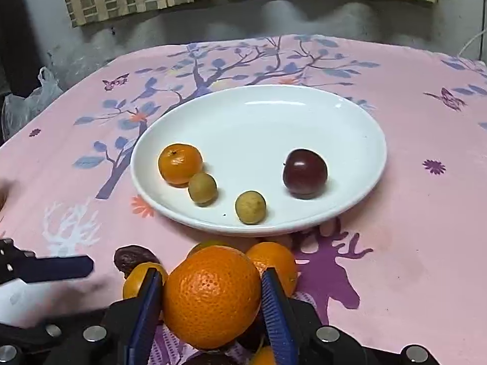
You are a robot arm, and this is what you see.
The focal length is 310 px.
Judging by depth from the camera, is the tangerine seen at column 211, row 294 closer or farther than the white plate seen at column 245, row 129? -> Closer
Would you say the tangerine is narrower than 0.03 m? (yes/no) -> No
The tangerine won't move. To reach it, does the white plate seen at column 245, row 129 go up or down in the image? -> Down
